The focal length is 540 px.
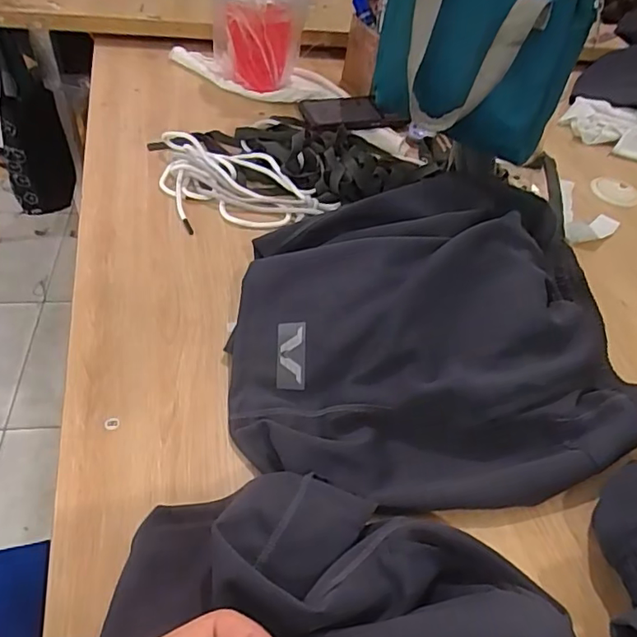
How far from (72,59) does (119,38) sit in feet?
0.80

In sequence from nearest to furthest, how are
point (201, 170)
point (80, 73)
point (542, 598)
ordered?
point (542, 598)
point (201, 170)
point (80, 73)

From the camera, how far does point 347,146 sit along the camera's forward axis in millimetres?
700

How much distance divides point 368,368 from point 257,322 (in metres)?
0.11

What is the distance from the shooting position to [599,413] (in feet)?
1.52

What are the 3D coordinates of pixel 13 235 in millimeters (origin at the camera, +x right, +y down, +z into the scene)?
(-951, -258, 1689)

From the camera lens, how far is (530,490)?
422 millimetres

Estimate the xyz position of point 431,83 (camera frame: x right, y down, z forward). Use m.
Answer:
(0.116, -0.240, 0.553)

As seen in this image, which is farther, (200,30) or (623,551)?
(200,30)

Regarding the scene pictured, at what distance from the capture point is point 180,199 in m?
0.65

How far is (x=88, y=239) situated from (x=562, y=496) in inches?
20.93

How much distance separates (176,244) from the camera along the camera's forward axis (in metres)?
0.60

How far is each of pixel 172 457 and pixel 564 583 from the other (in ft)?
1.01

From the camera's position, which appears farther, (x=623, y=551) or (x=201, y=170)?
(x=201, y=170)

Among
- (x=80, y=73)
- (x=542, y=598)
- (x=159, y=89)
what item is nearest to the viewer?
(x=542, y=598)

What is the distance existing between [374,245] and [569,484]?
256 mm

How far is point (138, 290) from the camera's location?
0.55 metres

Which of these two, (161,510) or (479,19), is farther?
(479,19)

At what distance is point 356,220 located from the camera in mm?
503

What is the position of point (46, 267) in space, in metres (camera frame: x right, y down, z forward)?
(-0.807, -0.152, 1.606)

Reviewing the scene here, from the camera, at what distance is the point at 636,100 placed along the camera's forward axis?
0.91m

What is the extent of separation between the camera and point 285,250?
20.30 inches

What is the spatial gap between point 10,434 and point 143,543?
106.8 centimetres
